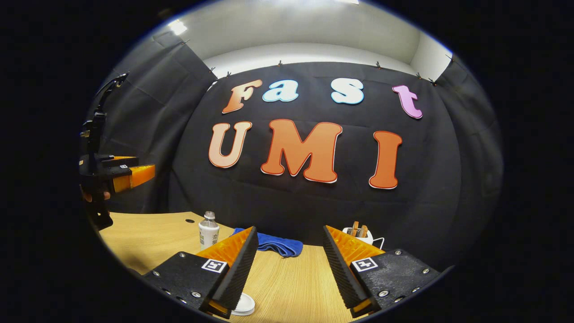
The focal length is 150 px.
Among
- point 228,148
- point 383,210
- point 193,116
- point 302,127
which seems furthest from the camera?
point 193,116

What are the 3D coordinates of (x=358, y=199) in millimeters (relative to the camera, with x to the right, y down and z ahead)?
(289, 160, 518)

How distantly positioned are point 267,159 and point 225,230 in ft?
1.573

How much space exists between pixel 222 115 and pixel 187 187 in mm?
590

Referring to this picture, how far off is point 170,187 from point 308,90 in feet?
4.036

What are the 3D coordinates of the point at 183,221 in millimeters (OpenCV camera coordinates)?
(-574, 349, 559)

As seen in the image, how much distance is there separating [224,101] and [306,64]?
640 mm

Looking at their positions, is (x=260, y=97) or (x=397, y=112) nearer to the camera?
(x=397, y=112)

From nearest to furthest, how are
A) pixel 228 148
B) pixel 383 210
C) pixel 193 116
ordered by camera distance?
pixel 383 210, pixel 228 148, pixel 193 116

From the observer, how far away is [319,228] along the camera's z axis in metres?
0.560

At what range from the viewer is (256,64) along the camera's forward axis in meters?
0.898

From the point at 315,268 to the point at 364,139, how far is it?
0.611 m

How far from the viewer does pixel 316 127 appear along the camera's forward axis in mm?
616

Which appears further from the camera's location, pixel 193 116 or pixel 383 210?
pixel 193 116

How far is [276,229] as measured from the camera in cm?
60.7

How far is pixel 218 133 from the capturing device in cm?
77.1

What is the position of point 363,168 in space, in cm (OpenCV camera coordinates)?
(31.1, 1.7, 52.5)

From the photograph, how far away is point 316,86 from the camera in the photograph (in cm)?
66.1

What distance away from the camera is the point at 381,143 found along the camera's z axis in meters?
0.507

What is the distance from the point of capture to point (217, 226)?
12.29 inches

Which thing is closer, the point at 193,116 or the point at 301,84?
the point at 301,84

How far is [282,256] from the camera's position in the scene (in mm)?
448

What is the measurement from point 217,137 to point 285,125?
1.392 feet
